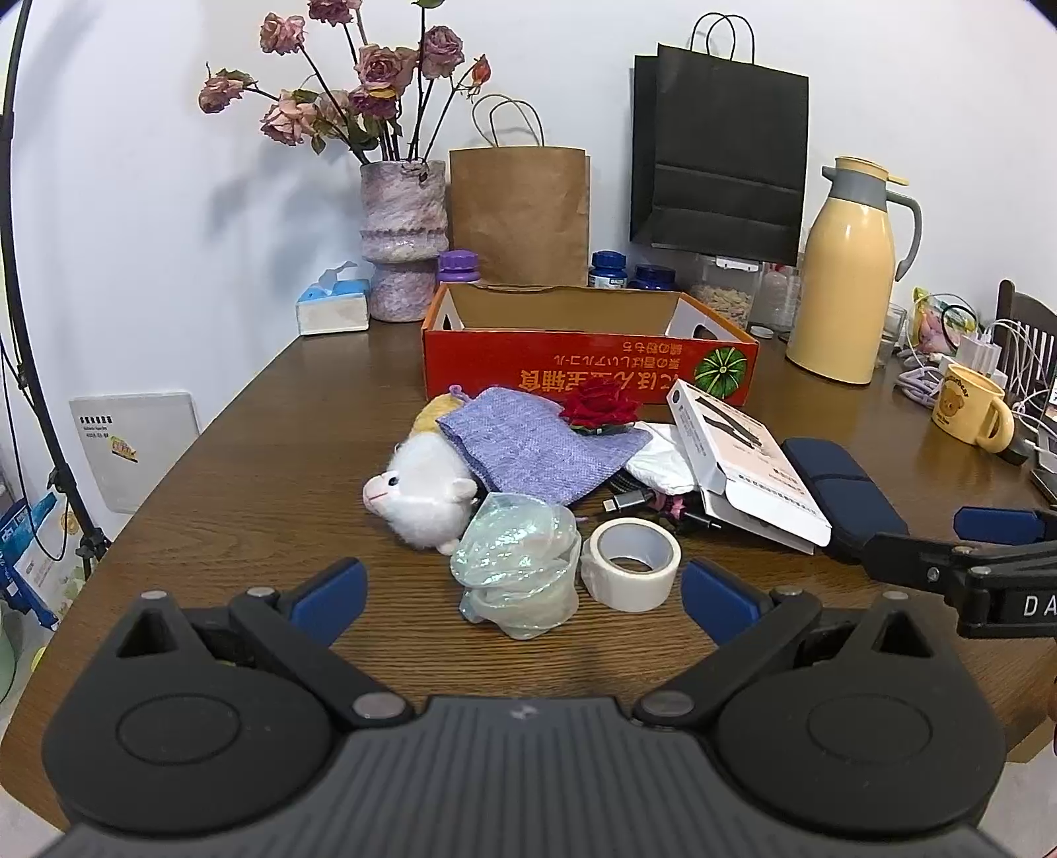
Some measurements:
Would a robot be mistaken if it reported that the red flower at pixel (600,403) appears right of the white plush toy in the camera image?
no

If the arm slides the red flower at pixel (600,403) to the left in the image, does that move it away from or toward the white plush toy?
toward

